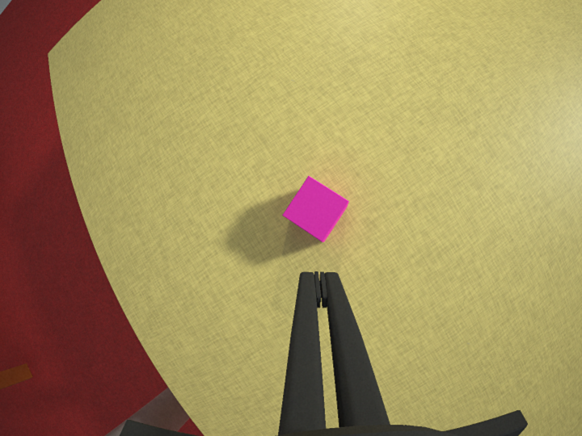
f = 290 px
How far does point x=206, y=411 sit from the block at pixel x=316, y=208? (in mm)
Best guess: 249 mm.
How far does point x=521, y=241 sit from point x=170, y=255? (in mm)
Best guess: 356 mm.
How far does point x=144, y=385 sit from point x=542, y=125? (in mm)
Best guess: 1462 mm.
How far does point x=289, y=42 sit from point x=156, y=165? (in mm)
Best guess: 198 mm.
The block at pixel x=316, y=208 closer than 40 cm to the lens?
Yes.
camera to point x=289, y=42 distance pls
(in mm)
Close to 282 mm.
